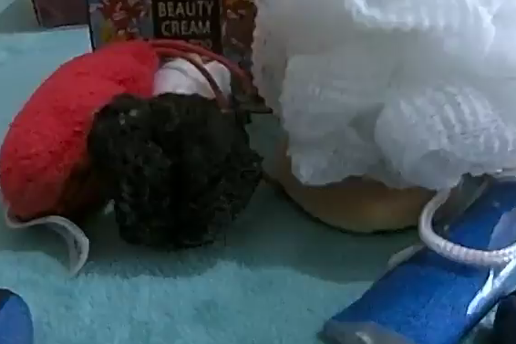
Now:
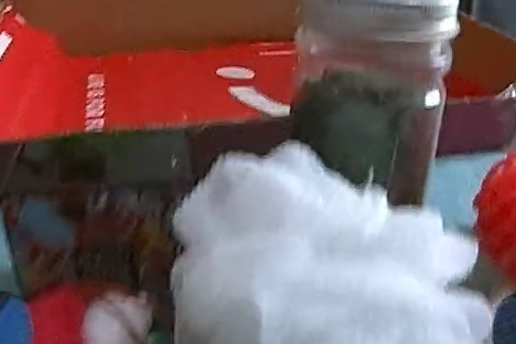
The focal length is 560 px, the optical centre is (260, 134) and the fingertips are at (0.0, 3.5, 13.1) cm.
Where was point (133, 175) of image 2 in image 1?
out of view
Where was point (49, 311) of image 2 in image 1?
[118, 52]
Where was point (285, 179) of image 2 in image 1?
out of view
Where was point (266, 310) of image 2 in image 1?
out of view
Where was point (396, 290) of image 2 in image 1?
out of view
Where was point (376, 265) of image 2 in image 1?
out of view
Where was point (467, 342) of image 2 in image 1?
out of view
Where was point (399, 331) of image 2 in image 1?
[499, 2]
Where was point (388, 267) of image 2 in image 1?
out of view
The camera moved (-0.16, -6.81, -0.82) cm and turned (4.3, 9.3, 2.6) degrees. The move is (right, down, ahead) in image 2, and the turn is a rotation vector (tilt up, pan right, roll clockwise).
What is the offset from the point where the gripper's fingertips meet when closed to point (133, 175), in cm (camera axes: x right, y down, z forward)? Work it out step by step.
Match in image 1: out of view, so can't triangulate
Estimated depth ≈ 18.2 cm
Right of the camera = (x − centre x) × depth ÷ focal length = (133 − 260) × 18.2 ÷ 560 = -4.1 cm
Down from the camera = (y − centre y) × depth ÷ focal length = (175 − 134) × 18.2 ÷ 560 = 1.3 cm
Offset = (right, down, depth) − fingertips = (-4.1, 1.3, 18.2) − (0.0, 3.5, 13.1) = (-4.1, -2.2, 5.1) cm
If I closed now, would that point be between the fingertips? no
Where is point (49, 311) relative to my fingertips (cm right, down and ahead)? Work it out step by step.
Match in image 1: (118, 52)
Lens distortion: too large to triangulate
Estimated depth ≈ 16.7 cm
Right of the camera ≈ -6.9 cm
Down from the camera ≈ 5.8 cm
Offset = (right, down, depth) − fingertips = (-6.9, 5.8, 16.7) − (0.0, 3.5, 13.1) = (-6.9, 2.3, 3.6) cm
If I closed now, would that point be between the fingertips? no
